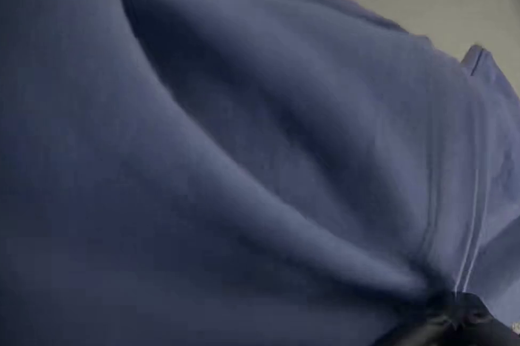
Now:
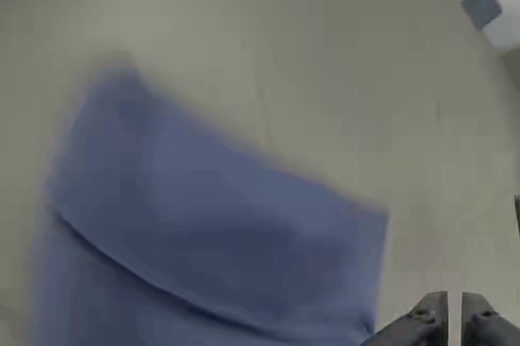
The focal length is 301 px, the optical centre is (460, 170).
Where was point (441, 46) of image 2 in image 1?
out of view
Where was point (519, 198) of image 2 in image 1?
out of view
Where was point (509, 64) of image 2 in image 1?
out of view
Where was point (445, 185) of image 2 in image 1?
[440, 32]
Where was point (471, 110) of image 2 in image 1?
out of view
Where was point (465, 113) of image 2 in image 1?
out of view
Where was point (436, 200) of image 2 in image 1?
[424, 40]
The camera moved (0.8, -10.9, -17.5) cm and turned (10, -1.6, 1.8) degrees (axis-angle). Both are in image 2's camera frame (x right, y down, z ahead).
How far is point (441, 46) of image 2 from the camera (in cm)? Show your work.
Same point in image 1: out of view, so can't triangulate
Depth ≈ 70.2 cm
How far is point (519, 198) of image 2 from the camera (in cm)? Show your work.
Same point in image 1: out of view, so can't triangulate
Depth ≈ 82.6 cm
